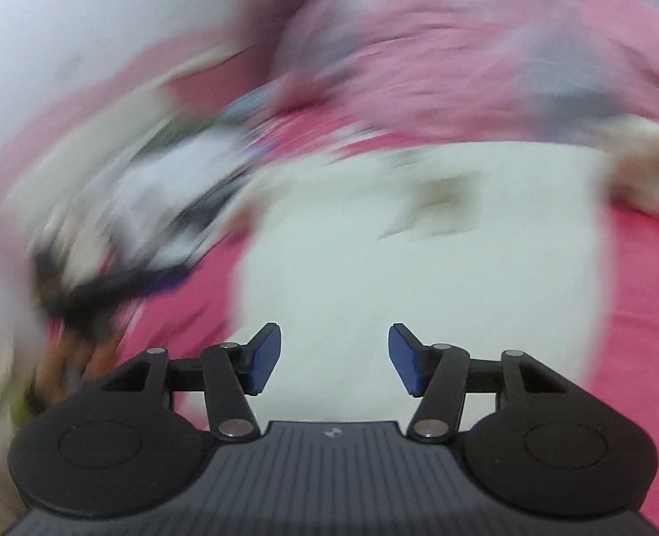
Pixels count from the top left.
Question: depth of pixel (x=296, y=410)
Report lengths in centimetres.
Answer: About 25.1 cm.

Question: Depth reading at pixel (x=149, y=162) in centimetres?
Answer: About 65.1 cm.

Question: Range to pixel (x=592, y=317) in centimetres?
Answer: About 18.9 cm.

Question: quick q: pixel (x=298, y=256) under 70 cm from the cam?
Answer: Yep.

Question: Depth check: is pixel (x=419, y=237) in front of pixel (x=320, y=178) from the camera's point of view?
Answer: Yep.

